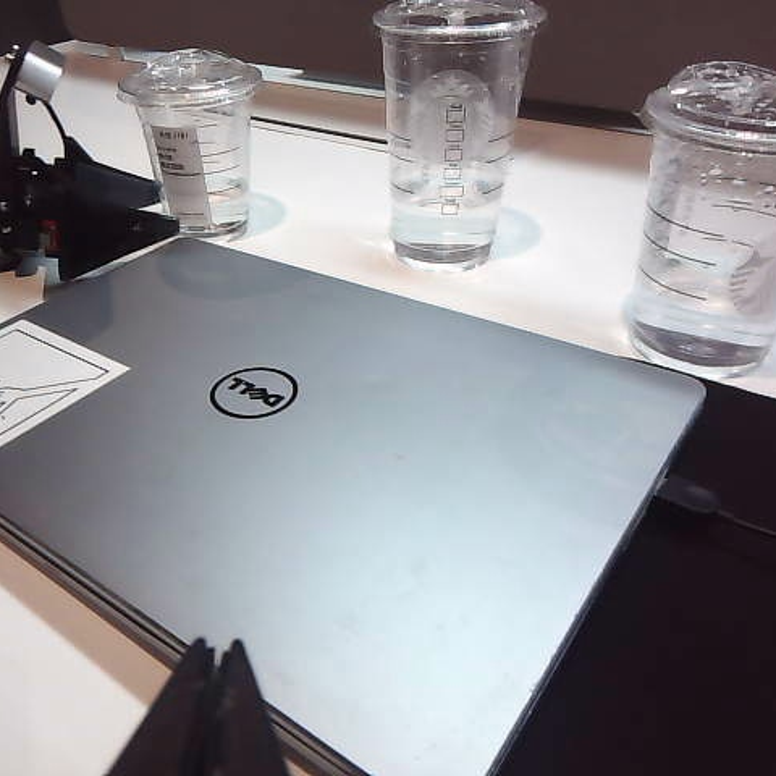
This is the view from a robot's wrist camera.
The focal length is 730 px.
* **the silver laptop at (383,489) lateral side vs the fingertips:** Right
* **the cup at (189,96) from gripper fingertips:** 16.7 inches
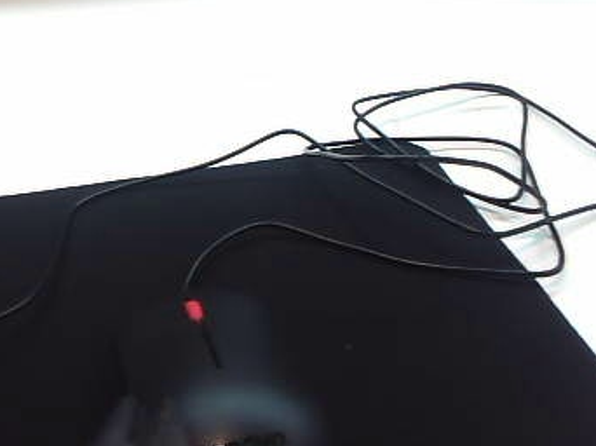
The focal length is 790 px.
* **the Lenovo mouse from gripper fingertips:** 6.7 inches
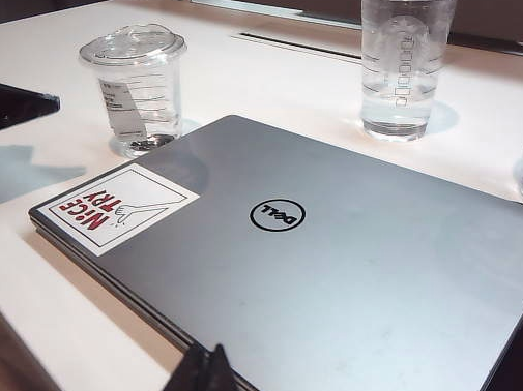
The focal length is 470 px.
* **the cup at (409,4) from gripper fingertips:** 15.0 inches
